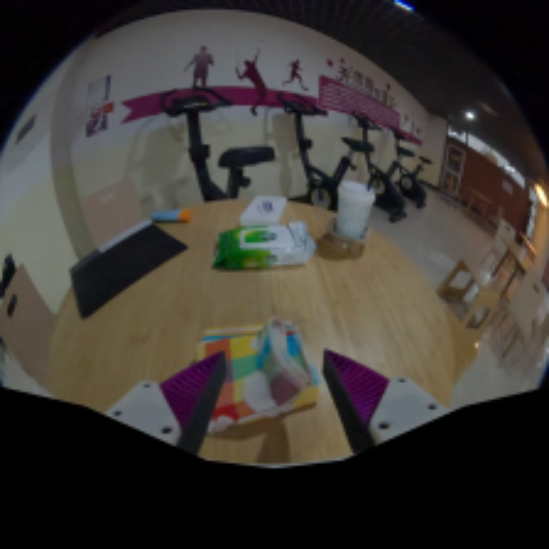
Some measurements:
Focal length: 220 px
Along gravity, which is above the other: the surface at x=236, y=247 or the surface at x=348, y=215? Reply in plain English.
Of the surface at x=236, y=247 and the surface at x=348, y=215, the surface at x=348, y=215 is higher.

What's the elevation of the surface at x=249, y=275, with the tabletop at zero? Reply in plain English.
The surface at x=249, y=275 is 0.0 inches above the tabletop.

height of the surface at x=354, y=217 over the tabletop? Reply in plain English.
Measured up from the tabletop, the surface at x=354, y=217 is at 3.4 inches.

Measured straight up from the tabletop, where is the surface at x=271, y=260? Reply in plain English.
The surface at x=271, y=260 is 0.7 inches above the tabletop.

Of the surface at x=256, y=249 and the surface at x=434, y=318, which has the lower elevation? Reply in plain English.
Of the surface at x=256, y=249 and the surface at x=434, y=318, the surface at x=434, y=318 is lower.

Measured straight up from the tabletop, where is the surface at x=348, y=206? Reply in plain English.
Measured up from the tabletop, the surface at x=348, y=206 is at 4.3 inches.

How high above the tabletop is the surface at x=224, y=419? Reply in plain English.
The surface at x=224, y=419 is 1.1 inches above the tabletop.

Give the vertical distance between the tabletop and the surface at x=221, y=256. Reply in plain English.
Relative to the tabletop, the height of the surface at x=221, y=256 is 0.8 inches.

